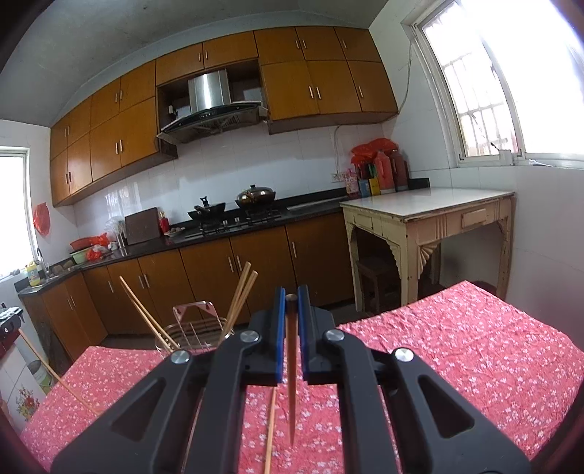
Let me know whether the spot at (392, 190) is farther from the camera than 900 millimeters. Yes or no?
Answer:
yes
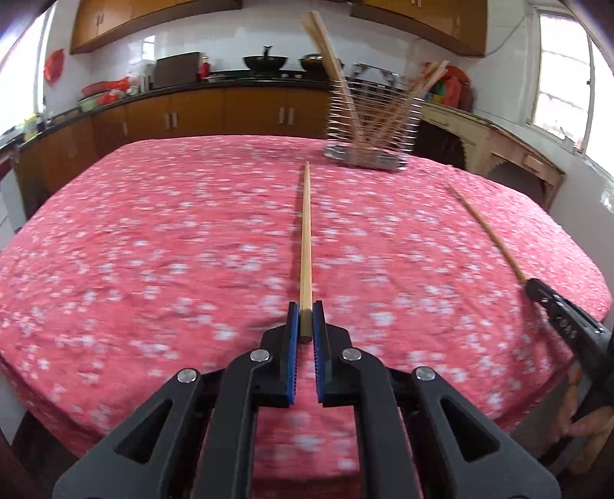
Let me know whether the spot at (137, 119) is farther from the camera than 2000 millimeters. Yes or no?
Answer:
no
